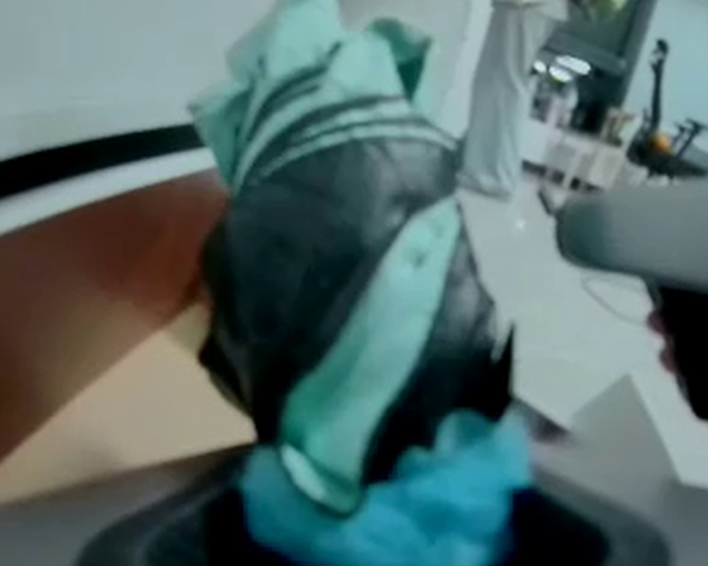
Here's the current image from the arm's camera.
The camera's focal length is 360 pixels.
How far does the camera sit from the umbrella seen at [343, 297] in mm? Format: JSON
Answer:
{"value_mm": 68}
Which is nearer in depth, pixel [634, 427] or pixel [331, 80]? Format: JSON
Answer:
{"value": "pixel [331, 80]"}
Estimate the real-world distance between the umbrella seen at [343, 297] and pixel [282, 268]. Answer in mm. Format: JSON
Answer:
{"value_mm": 14}
